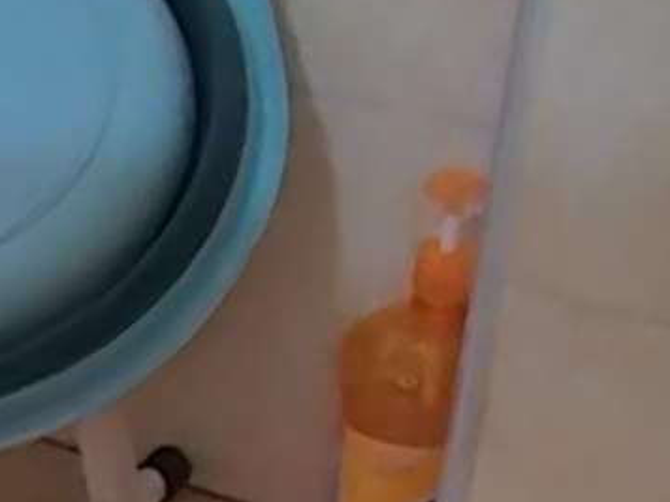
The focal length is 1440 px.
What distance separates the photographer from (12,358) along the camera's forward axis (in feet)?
2.278

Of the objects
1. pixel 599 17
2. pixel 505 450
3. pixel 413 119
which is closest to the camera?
pixel 599 17

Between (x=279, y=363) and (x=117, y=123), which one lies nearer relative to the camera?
(x=117, y=123)

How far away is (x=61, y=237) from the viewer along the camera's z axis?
0.723 metres

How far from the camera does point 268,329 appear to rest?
904 mm

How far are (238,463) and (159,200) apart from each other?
0.261 meters

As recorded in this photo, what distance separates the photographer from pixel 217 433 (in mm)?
938

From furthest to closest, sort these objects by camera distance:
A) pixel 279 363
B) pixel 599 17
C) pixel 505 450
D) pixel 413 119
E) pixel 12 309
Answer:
1. pixel 279 363
2. pixel 413 119
3. pixel 12 309
4. pixel 505 450
5. pixel 599 17

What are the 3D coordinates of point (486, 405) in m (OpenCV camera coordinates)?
(0.065, 0.067, 0.629)

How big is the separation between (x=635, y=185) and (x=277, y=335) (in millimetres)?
396

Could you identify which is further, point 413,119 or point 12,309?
point 413,119

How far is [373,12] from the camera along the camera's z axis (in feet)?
2.629

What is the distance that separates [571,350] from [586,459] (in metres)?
0.057

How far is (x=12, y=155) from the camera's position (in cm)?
74.1

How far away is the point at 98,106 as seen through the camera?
29.39 inches

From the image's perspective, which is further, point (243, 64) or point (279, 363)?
point (279, 363)

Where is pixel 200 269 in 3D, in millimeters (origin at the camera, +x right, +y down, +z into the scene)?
(-66, 9, 708)

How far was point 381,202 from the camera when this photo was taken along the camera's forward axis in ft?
2.661

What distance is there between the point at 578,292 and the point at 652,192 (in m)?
0.067

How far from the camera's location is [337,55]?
0.831 m

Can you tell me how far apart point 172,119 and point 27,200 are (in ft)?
0.281

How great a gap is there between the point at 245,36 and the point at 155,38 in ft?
0.164

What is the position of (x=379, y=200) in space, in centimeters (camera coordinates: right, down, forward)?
(2.4, -2.8, 81.5)
